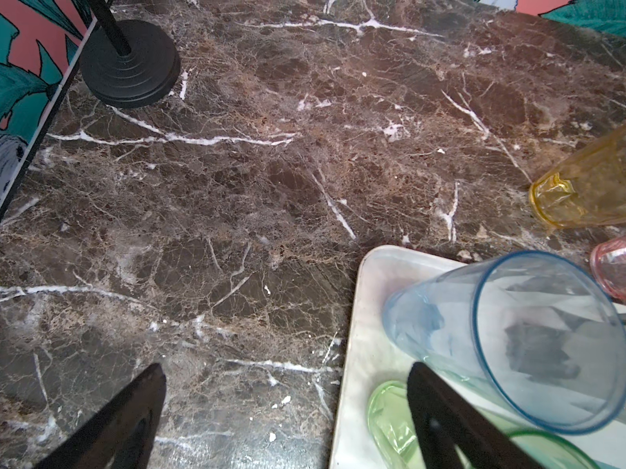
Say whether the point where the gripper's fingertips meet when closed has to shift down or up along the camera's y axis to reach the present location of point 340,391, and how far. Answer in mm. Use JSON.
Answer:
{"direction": "down", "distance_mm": 89}

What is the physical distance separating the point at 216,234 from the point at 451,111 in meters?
0.329

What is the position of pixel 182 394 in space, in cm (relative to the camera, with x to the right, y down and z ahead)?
(-12.0, 13.8, 23.4)

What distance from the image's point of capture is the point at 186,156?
0.286 m

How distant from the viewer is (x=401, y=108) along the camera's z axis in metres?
0.348

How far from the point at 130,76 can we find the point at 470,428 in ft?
1.280

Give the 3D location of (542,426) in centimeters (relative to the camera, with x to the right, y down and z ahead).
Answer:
(10.5, 8.3, 13.7)

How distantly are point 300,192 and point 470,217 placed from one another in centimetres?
20.0

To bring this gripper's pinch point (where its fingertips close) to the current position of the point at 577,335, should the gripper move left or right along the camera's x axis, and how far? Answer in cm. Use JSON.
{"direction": "right", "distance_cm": 16.0}

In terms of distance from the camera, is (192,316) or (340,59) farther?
(340,59)

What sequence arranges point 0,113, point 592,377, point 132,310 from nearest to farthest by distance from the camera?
1. point 592,377
2. point 132,310
3. point 0,113

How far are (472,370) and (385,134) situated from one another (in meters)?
0.261

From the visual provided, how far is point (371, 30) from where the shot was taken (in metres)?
0.372

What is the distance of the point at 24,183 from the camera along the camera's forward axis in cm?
24.9

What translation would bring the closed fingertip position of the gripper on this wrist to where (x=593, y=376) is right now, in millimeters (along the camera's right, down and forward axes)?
(156, 22, 61)

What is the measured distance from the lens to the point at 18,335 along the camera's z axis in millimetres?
219

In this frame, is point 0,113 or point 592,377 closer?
point 592,377

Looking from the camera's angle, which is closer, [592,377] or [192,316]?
[592,377]

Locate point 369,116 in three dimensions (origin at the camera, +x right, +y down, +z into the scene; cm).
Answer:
(6.8, -14.0, 33.7)

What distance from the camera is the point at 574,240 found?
0.341m

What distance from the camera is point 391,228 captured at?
12.09 inches

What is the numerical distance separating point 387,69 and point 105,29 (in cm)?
33.5

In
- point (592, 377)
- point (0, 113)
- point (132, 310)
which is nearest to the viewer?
point (592, 377)

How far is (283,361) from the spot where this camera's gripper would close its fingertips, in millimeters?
174

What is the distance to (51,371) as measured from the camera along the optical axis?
21.8cm

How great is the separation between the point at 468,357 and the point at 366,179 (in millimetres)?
207

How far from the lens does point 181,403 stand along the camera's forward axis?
23.2 centimetres
